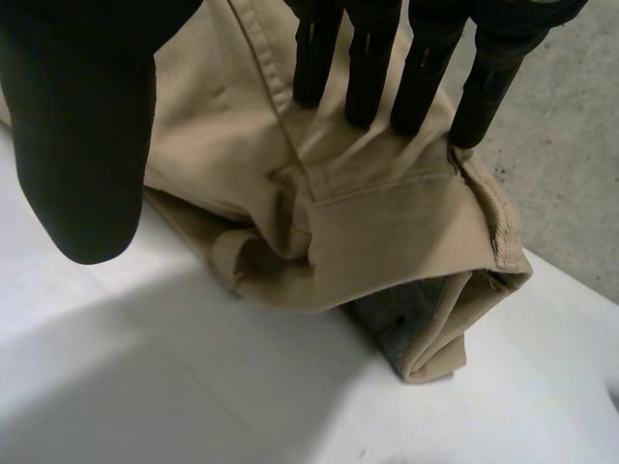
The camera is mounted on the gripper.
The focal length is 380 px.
<question>Estimate the distance between the camera and the point at 159,420.
(a) 7.4in (b) 4.4in (c) 12.3in</question>
<answer>(b)</answer>
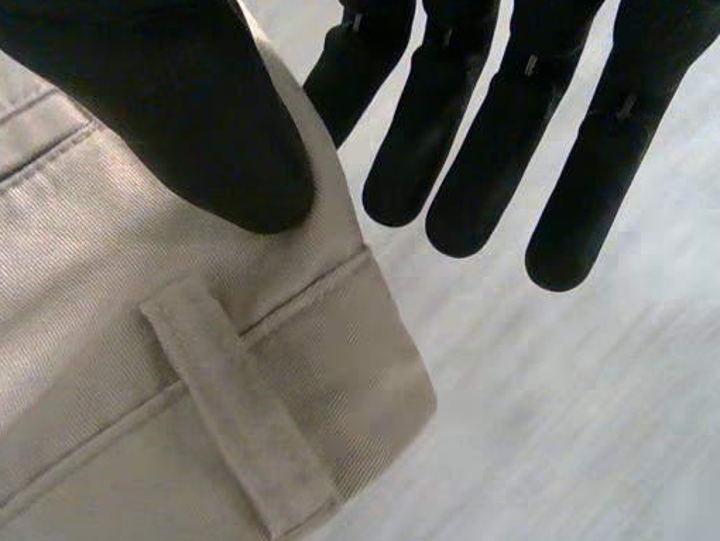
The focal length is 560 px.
<question>Estimate the distance between the camera and the point at 651,464.
(a) 34.3in (b) 66.7in (c) 17.6in</question>
<answer>(c)</answer>
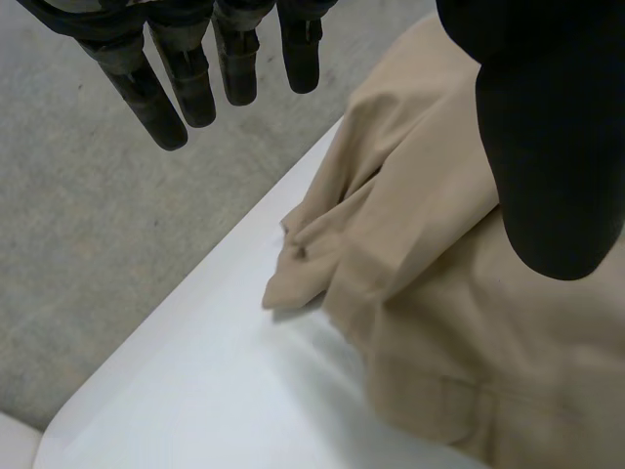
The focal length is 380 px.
<question>Estimate the distance between the camera and the point at 234,191.
(a) 27.3in (b) 16.5in</question>
<answer>(a)</answer>
